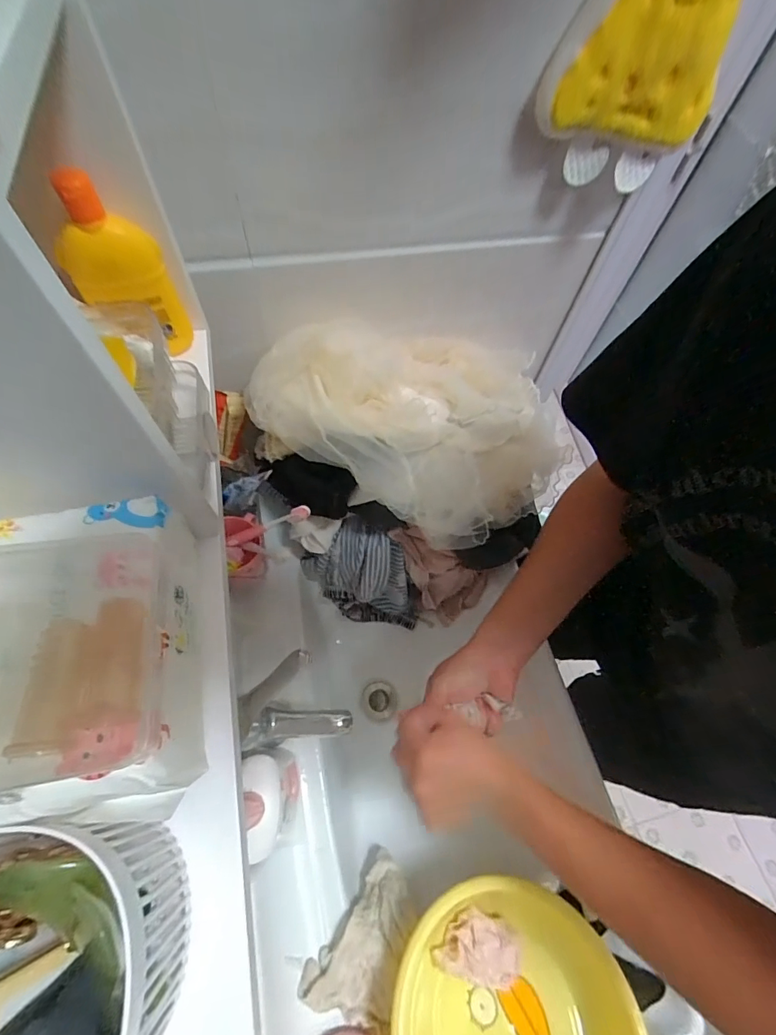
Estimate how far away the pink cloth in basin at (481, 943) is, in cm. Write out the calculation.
Edge pixels: (437, 943), (517, 978)
Physical size parallel to the image plane ~ 9.4 cm
Apparent size = sqrt((517 - 437)**2 + (978 - 943)**2) = 87 px
Focal length ~ 420 px
Depth = focal length * physical size / apparent size = 420 * 9.4 / 87 = 45.4 cm
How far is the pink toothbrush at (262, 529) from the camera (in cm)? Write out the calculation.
Edge pixels: (227, 545), (309, 509)
Physical size parallel to the image plane ~ 11.7 cm
Apparent size = sqrt((309 - 227)**2 + (545 - 509)**2) = 90 px
Depth = focal length * physical size / apparent size = 420 * 11.7 / 90 = 54.6 cm
